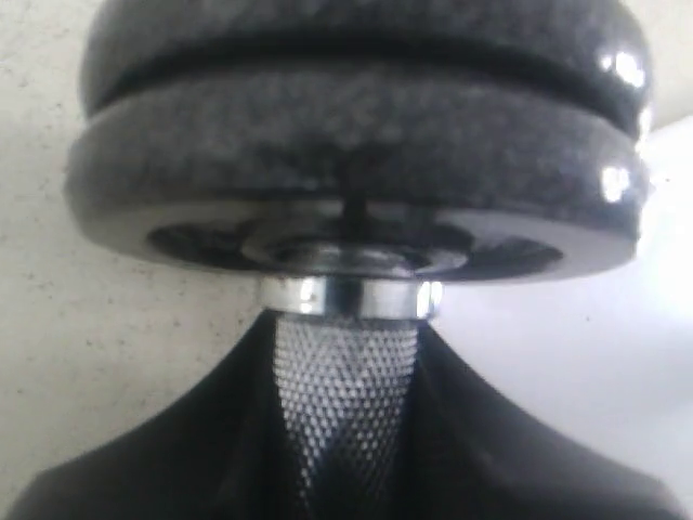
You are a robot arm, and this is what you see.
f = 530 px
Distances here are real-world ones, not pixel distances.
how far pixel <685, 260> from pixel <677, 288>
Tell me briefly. Pixel <685, 260> and pixel <677, 288> sit about 1.1 centimeters from each other.
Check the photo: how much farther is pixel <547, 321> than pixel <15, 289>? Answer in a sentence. The front-to-back separation from pixel <15, 289> back to pixel <547, 321> is 5.9 centimeters.
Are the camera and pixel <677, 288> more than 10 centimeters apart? Yes.
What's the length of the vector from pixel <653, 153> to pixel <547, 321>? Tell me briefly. Straight-line distance, pixel <653, 153> to pixel <547, 321>: 7.5 centimeters.
